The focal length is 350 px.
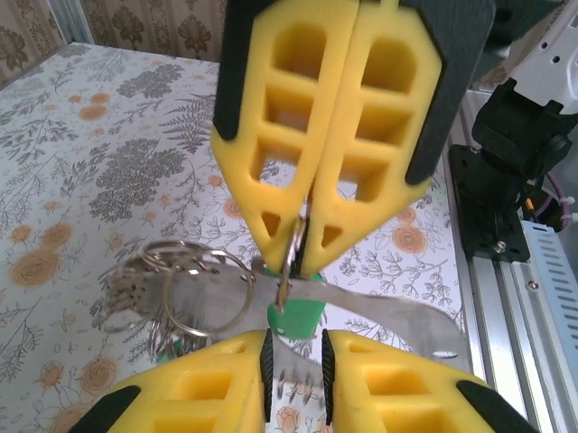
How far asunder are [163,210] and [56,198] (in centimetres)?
13.2

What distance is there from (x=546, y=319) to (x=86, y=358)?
436mm

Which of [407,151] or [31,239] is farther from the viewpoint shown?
[31,239]

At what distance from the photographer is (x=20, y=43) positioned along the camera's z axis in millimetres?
630

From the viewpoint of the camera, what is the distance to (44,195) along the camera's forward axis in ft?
1.380

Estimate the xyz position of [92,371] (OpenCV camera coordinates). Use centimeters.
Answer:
(-16.8, 13.0, 29.4)

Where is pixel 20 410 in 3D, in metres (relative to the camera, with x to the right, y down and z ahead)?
(-0.212, 0.151, 0.272)

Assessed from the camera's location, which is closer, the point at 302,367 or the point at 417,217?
the point at 302,367

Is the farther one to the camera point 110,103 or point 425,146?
point 110,103

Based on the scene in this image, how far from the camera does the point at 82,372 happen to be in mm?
293

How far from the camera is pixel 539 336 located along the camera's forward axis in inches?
13.26

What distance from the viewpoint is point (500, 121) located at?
0.361 metres

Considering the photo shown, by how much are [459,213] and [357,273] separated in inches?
6.53

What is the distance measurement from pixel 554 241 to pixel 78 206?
56.9 cm

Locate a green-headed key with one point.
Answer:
[297, 317]

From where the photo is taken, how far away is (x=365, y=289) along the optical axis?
361 mm

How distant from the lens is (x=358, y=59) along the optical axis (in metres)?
0.072

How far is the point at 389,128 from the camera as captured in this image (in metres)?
0.083

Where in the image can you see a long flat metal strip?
(397, 314)
